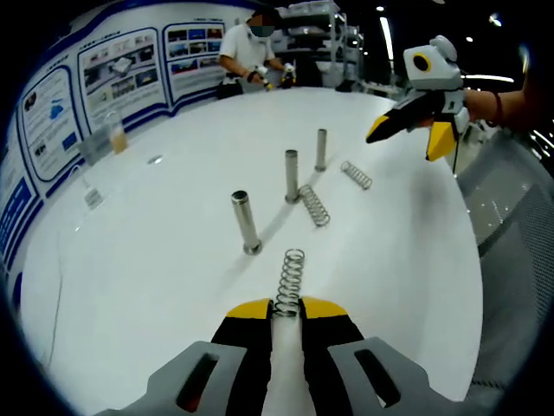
Distance between point (391, 90) and point (211, 308) please
[centimetres] Number only.
Answer:
581.5
Which of point (211, 308) and point (254, 63) is at the greater distance from the camera?
Answer:
point (254, 63)
please estimate depth for point (238, 122)
[centimetres] Number only.
Answer:
47.3
Along the viewing direction, how far away is point (183, 250), in centimetres? Number only.
Answer:
15.9
Find the distance between point (283, 351) and the camera. [centimetres] Number only.
Answer:
9.5
How far is point (391, 90) from where the picture was taken, in centimetres? Number only.
Answer:
358.1
If I'm looking through this camera, how far away is point (155, 120), in centimetres? Number only.
Answer:
152.6
how far is it point (183, 250) to point (283, 351)
[centimetres] Number only.
Answer:
12.8
